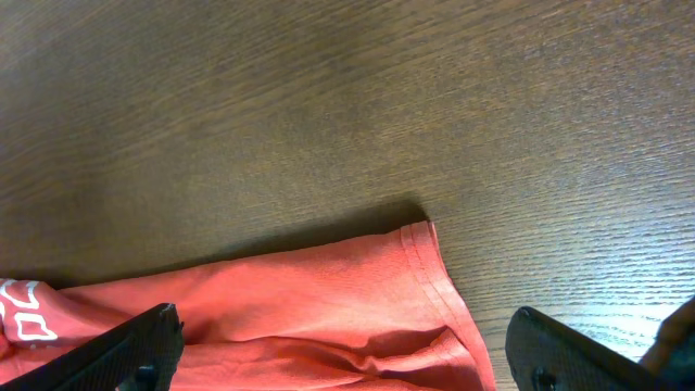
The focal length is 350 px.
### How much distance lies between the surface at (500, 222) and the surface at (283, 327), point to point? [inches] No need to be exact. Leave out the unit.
6

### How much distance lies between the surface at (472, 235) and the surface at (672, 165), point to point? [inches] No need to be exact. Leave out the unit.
4

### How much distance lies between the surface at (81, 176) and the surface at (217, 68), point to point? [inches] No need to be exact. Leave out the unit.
6

